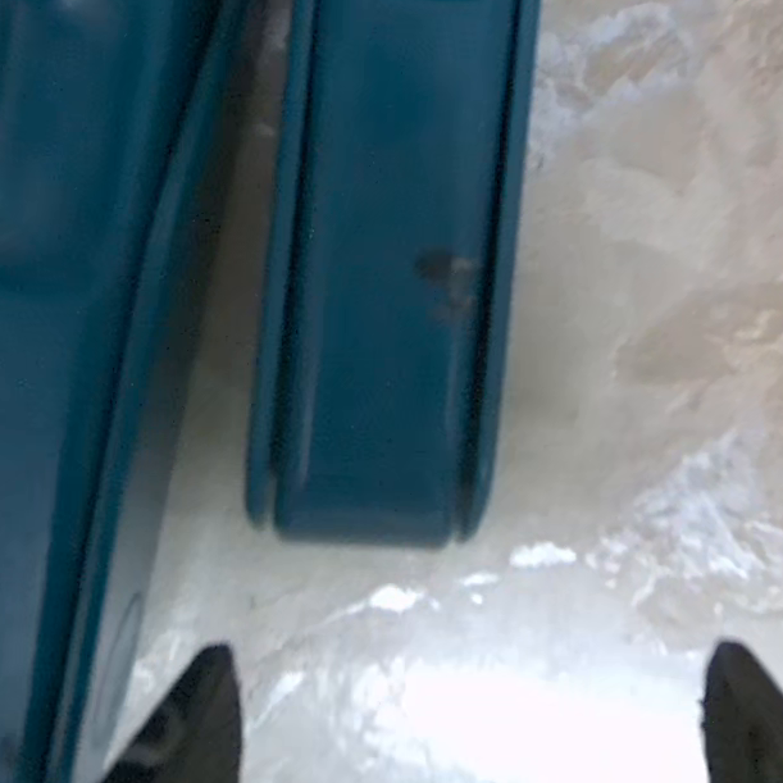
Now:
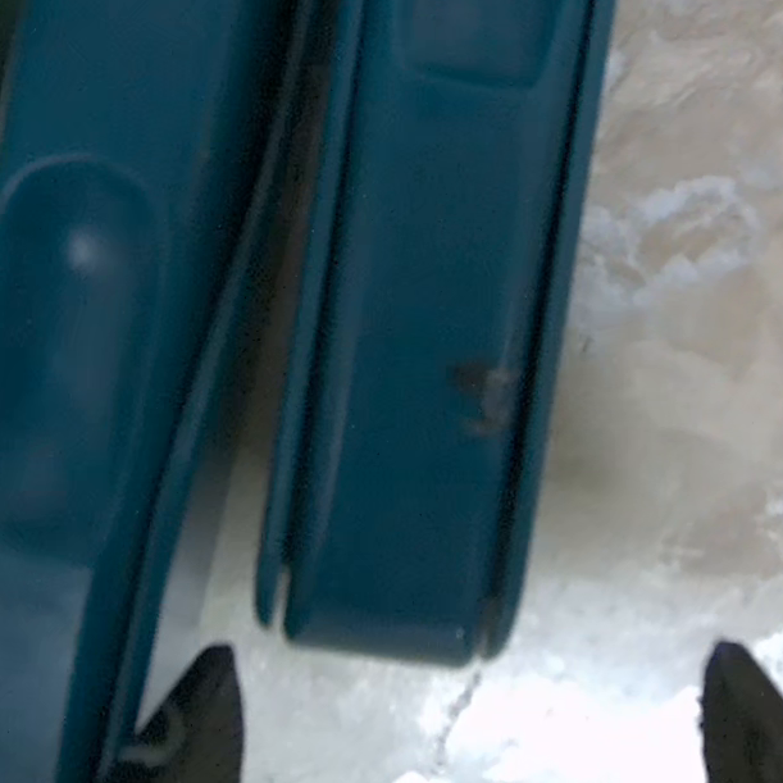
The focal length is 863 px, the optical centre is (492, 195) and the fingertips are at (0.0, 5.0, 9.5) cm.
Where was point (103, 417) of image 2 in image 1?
[96, 157]
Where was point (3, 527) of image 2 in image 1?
[0, 269]
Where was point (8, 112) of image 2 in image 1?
out of view
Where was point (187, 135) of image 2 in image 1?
out of view
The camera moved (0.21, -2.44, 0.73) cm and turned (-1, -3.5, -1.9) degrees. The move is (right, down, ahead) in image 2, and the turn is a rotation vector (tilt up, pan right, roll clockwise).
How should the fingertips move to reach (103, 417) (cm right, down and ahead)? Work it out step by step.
Match in image 1: (96, 157)
Lens distortion: small
Corrected for the turn = (96, 157) rotated by (1, 3.5, 1.9) degrees = (159, 131)
Shift in y = 131 - 417 = -286 px
Pixels from centre = 131 - 195 = -64 px
Depth = (focal length * move down - pixels from centre * move ahead) / shift = (863 * (-2.44) - (-64) * 0.73) / (-286) = (-2105.72 - (-46.72)) / (-286) = -2059 / (-286) = 7.2 cm
Right of the camera ≈ -3.2 cm
Down from the camera ≈ 1.7 cm
Offset = (right, down, depth) - fingertips = (-3.2, 1.7, 7.2) - (0.0, 5.0, 9.5) = (-3.2, -3.3, -2.3) cm
Between the fingers? no
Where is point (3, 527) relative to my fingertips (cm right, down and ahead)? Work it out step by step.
Match in image 1: (0, 269)
Lens distortion: small
Corrected for the turn = (0, 269) rotated by (1, 3.5, 1.9) degrees = (66, 237)
Shift in y = 237 - 527 = -290 px
Pixels from centre = 237 - 195 = 42 px
Depth = (focal length * move down - pixels from centre * move ahead) / shift = (863 * (-2.44) - 42 * 0.73) / (-290) = (-2105.72 - 30.66) / (-290) = -2136.38 / (-290) = 7.4 cm
Right of the camera = (x - centre x) * depth / focal length = (3 - 492) * 7.4 / 863 = -4.2 cm
Down from the camera = (y - centre y) * depth / focal length = (527 - 195) * 7.4 / 863 = 2.8 cm
Offset = (right, down, depth) - fingertips = (-4.2, 2.8, 7.4) - (0.0, 5.0, 9.5) = (-4.2, -2.2, -2.1) cm
Between the fingers? no
